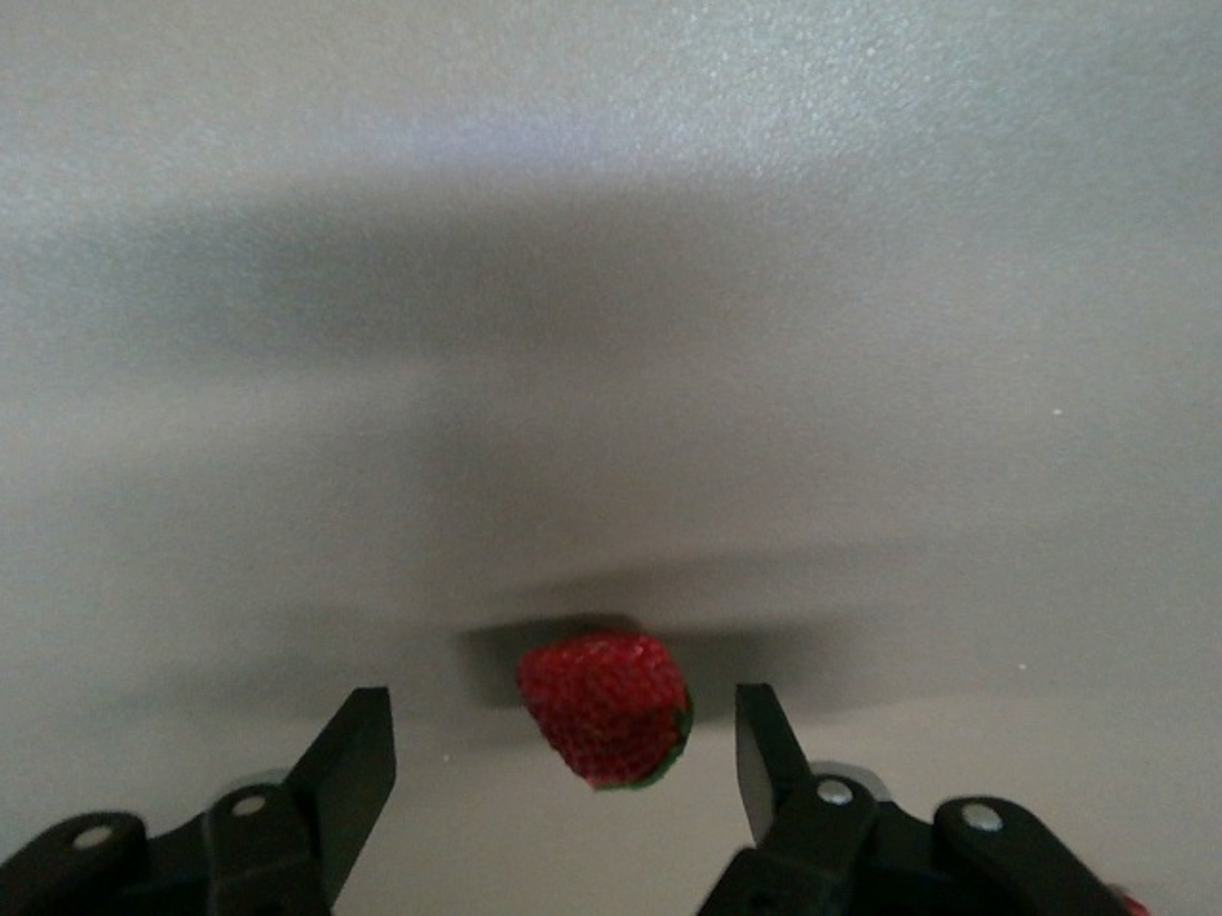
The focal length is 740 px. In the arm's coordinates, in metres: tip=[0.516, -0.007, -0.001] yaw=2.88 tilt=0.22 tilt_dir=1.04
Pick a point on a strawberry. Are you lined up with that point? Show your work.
Strawberry: at (602, 708)
Spot straight below the gripper: (567, 729)
Error right in the picture ≈ 0.008 m
Error up in the picture ≈ 0.016 m
Picture right, in the arm's axes = (cos(yaw), sin(yaw)) = (cos(2.88), sin(2.88)) = (-0.966, 0.259)
Picture up, in the arm's axes = (-sin(yaw), cos(yaw)) = (-0.259, -0.966)
Move = error right * picture right + error up * picture up = 0.008 * (-0.966, 0.259) + 0.016 * (-0.259, -0.966) = (-0.012, -0.013) m
Target = tip + move = (0.516, -0.007) + (-0.012, -0.013) = (0.504, -0.020) m
Length of the move = sqrt((-0.012)^2 + (-0.013)^2) = 0.018 m
Lined up (within 0.02 m)? 0.018 < 0.02, so yes
